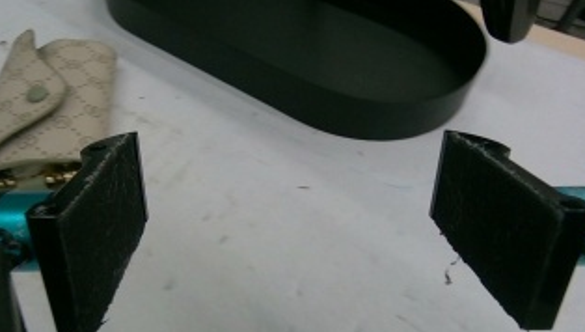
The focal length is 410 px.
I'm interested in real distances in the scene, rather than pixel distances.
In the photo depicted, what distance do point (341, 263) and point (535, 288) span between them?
4.32 inches

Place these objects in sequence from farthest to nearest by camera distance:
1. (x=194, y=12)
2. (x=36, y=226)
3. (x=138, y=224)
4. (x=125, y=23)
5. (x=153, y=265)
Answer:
(x=194, y=12)
(x=125, y=23)
(x=153, y=265)
(x=138, y=224)
(x=36, y=226)

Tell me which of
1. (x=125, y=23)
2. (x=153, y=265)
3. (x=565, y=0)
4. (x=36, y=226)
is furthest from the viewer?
(x=565, y=0)

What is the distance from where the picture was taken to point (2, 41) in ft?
0.88

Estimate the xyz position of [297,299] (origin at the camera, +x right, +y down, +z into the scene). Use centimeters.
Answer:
(0.2, 5.7, 17.2)

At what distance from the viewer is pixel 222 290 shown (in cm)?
17.0

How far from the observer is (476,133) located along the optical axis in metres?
0.26

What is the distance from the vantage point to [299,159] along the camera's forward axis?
0.740 feet

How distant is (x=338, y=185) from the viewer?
216 mm

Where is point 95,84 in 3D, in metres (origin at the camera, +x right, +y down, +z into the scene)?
(-0.110, -0.045, 0.218)

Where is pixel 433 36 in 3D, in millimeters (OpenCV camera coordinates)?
(102, -95, 309)

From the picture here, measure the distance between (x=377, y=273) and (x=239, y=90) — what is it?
14.2cm

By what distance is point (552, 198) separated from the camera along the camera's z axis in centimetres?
7.9

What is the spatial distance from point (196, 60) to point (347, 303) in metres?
0.18

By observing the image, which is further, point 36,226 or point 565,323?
point 565,323

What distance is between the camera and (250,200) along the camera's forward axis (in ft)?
0.67

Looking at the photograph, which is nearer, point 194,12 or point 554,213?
point 554,213

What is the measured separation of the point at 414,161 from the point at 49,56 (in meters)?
0.22

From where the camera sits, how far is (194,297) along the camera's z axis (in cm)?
16.7

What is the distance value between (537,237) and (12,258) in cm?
10.0

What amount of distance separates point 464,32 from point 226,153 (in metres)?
0.19

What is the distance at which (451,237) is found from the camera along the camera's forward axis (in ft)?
0.36

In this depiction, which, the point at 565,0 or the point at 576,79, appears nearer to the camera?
the point at 576,79
